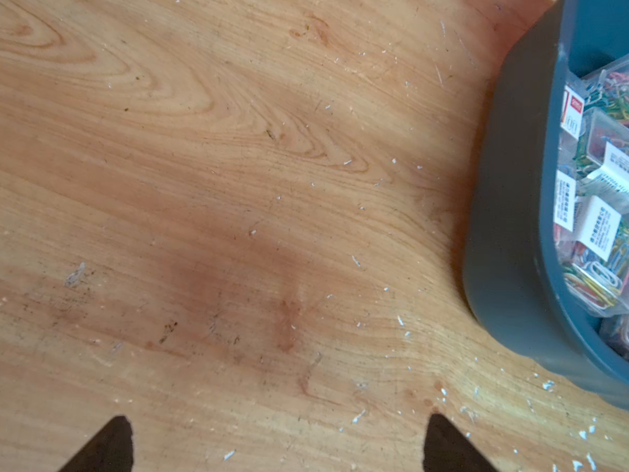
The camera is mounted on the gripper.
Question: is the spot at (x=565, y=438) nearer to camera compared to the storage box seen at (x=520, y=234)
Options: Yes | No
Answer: No

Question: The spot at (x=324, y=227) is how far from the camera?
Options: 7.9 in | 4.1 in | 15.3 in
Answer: 7.9 in

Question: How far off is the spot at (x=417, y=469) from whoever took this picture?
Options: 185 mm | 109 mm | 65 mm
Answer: 185 mm

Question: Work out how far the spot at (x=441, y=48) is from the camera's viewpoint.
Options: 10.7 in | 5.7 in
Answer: 10.7 in

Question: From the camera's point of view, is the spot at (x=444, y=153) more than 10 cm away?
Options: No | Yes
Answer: Yes

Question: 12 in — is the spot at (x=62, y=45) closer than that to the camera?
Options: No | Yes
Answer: Yes

